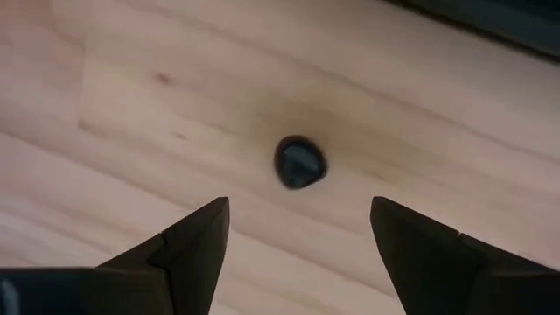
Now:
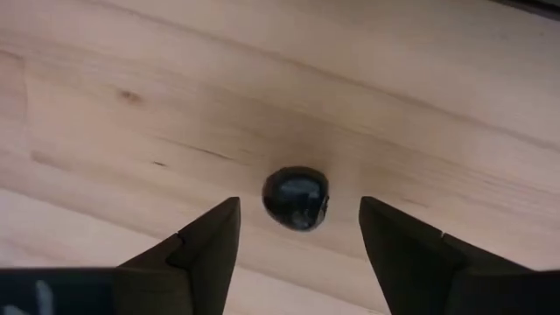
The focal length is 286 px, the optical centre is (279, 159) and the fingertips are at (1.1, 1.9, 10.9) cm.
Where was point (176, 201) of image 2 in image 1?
[192, 170]
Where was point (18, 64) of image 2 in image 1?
[81, 48]
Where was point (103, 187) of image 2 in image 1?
[133, 154]
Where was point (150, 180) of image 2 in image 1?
[172, 150]
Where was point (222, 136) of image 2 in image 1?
[237, 117]
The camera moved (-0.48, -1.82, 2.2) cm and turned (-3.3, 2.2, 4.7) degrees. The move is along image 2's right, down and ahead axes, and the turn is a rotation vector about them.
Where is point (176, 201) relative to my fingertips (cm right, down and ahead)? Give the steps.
In image 1: (192, 170)
Lens distortion: small
With the camera's turn undone = (192, 170) rotated by (3.3, -2.2, -4.7) degrees = (181, 161)
Parallax in y = 161 - 201 = -40 px
Pixels from centre = 161 - 159 = 2 px
Depth = (focal length · move down - pixels from centre · move ahead) / parallax = (286 · (-1.82) - 2 · 2.2) / (-40) = (-520.52 - 4.4) / (-40) = -524.92 / (-40) = 13.1 cm
Right of the camera = (x - centre x) · depth / focal length = (176 - 279) · 13.1 / 286 = -4.7 cm
Down from the camera = (y - centre y) · depth / focal length = (201 - 159) · 13.1 / 286 = 1.9 cm
From the fingertips = (right, down, depth) - fingertips = (-4.7, 1.9, 13.1) - (1.1, 1.9, 10.9) = (-5.8, 0.0, 2.2) cm
If I closed now, would that point be between the fingertips? no
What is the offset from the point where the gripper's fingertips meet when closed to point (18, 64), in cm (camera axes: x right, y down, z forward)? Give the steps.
In image 1: (81, 48)
Lens distortion: small
With the camera's turn undone = (81, 48) rotated by (3.3, -2.2, -4.7) degrees = (50, 43)
Parallax in x = 50 - 18 = 32 px
Pixels from centre = 50 - 279 = -229 px
Depth = (focal length · move right - pixels from centre · move ahead) / parallax = (286 · (-0.48) - (-229) · 2.2) / 32 = (-137.28 - (-503.8)) / 32 = 366.52 / 32 = 11.5 cm
Right of the camera = (x - centre x) · depth / focal length = (18 - 279) · 11.5 / 286 = -10.5 cm
Down from the camera = (y - centre y) · depth / focal length = (64 - 159) · 11.5 / 286 = -3.8 cm
From the fingertips = (right, down, depth) - fingertips = (-10.5, -3.8, 11.5) - (1.1, 1.9, 10.9) = (-11.6, -5.7, 0.6) cm
If I closed now, would that point be between the fingertips? no
